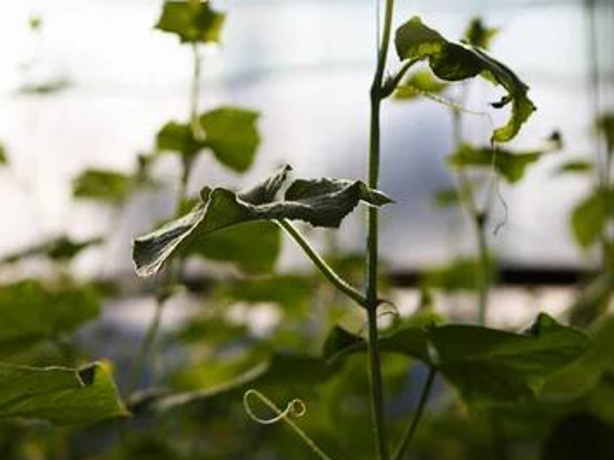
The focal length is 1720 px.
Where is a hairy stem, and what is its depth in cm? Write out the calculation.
Position in the image: (323, 264)
Edge pixels: (278, 219), (363, 307)
Apparent size = √((363 - 278)² + (307 - 219)²) = 122 px
Physical size ≈ 5.5 cm
Distance = focal length × physical size / apparent size = 1720 × 5.5 / 122 = 77.5 cm
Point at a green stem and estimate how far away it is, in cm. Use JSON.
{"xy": [414, 417], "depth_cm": 82.7}
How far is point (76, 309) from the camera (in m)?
1.12
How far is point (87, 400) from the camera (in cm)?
84.1
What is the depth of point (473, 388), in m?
0.90
